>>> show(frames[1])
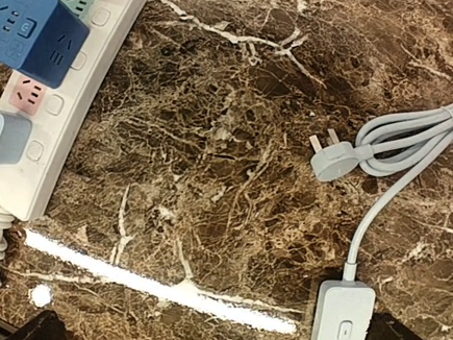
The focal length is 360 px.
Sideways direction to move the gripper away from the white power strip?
right
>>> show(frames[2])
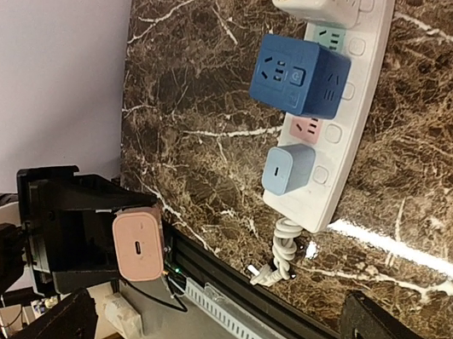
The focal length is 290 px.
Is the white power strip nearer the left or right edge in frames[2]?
right
